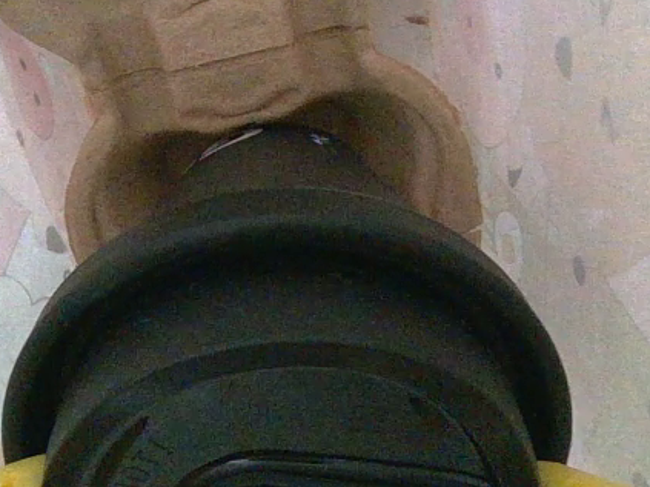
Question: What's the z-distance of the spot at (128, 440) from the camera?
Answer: Depth: 71 mm.

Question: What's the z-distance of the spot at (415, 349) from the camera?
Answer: Depth: 70 mm.

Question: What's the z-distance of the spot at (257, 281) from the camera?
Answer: Depth: 75 mm.

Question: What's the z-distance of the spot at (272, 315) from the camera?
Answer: Depth: 70 mm.

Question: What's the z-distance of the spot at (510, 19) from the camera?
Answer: Depth: 187 mm.

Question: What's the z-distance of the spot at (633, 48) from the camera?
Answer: Depth: 190 mm.

